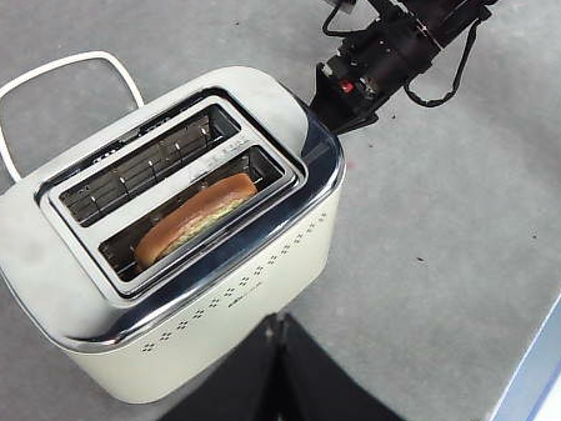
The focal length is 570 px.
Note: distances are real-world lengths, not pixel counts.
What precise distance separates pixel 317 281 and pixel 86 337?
0.269 metres

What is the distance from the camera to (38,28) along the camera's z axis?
735 mm

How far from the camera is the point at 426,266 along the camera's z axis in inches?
22.75

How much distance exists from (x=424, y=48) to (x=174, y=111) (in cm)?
21.5

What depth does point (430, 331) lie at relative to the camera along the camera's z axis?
54.3 cm

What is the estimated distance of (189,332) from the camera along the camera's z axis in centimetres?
41.1

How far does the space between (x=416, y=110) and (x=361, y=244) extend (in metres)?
0.196

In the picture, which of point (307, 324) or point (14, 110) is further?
point (14, 110)

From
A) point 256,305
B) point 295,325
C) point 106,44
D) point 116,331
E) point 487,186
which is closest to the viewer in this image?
point 295,325

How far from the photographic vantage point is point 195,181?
0.415 m

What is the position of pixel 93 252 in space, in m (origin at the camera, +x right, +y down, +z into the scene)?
(-0.125, 0.028, 0.378)

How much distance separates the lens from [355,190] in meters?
0.623

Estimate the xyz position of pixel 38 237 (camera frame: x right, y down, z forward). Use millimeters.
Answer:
(-163, 19, 383)

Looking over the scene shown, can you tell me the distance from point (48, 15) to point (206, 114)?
0.416m

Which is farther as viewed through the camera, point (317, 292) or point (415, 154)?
point (415, 154)

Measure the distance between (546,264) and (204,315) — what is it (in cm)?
37.1

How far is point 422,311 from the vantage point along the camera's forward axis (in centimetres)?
55.3

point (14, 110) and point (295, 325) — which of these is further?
point (14, 110)

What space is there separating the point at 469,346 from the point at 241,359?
48.1 centimetres

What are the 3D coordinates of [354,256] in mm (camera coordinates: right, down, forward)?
(76, 48, 582)

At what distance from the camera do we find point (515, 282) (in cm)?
57.0

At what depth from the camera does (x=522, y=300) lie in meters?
0.561

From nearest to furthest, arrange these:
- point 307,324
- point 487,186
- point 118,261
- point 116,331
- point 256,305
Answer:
point 116,331, point 118,261, point 256,305, point 307,324, point 487,186
